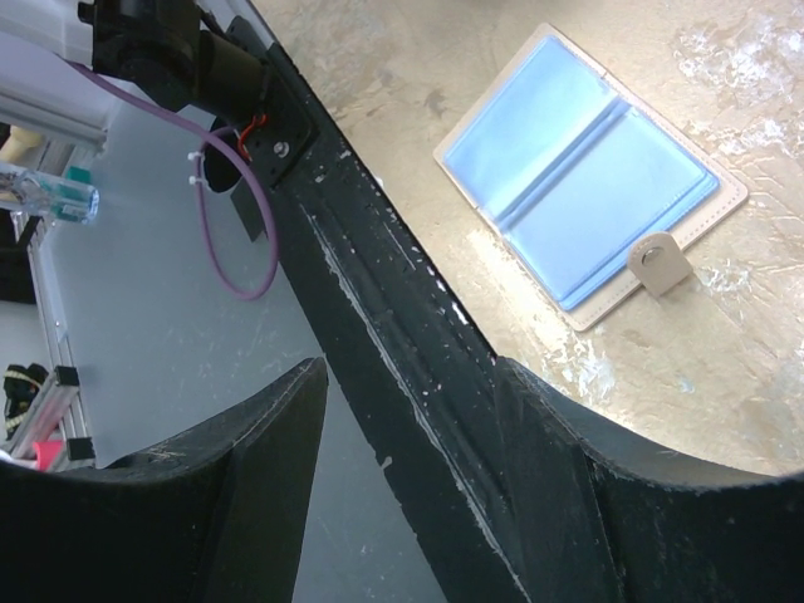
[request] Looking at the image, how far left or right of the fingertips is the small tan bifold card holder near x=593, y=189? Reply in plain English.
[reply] Roughly 0.099 m right.
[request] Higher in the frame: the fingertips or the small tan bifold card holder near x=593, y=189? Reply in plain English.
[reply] In the frame, the small tan bifold card holder near x=593, y=189 appears higher than the fingertips.
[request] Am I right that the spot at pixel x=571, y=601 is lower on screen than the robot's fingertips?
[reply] Yes.
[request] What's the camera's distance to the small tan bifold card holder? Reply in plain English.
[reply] That's 0.266 m.
